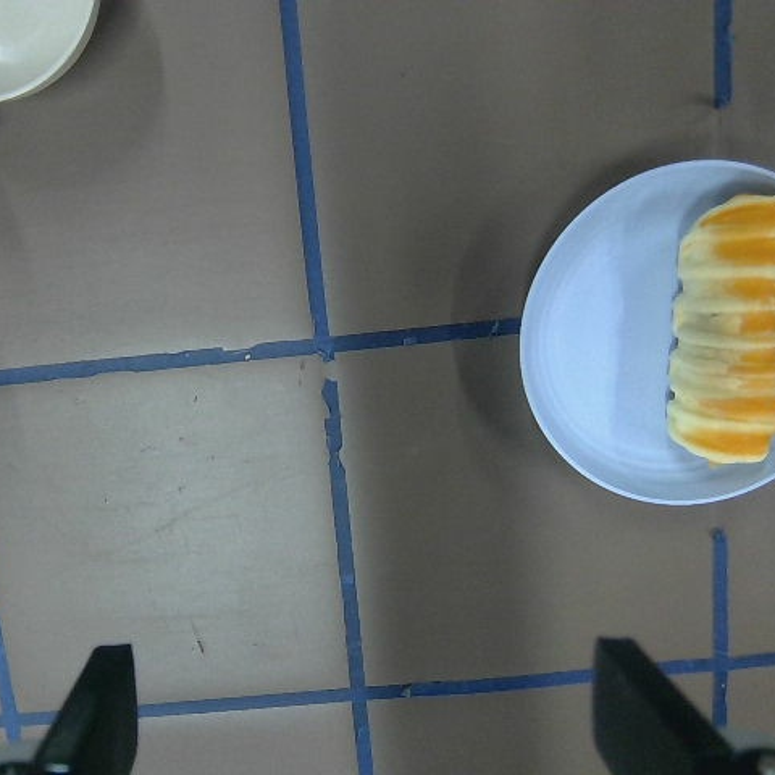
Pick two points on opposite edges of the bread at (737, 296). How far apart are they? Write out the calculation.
Physical span ≈ 15.3 cm
Endpoints: (723, 463), (746, 194)
Span in pixels = √((746 − 723)² + (463 − 194)²) = 270 px
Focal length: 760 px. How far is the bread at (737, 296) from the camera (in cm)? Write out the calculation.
Depth = focal length × physical span / span in pixels = 760 × 15.3 / 270 = 43.1 cm
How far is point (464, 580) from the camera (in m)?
0.507
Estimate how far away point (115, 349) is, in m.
0.479
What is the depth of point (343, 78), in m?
0.441
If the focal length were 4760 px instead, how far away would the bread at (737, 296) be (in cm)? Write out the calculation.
Depth = focal length × physical span / span in pixels = 4760 × 15.3 / 270 = 269.7 cm
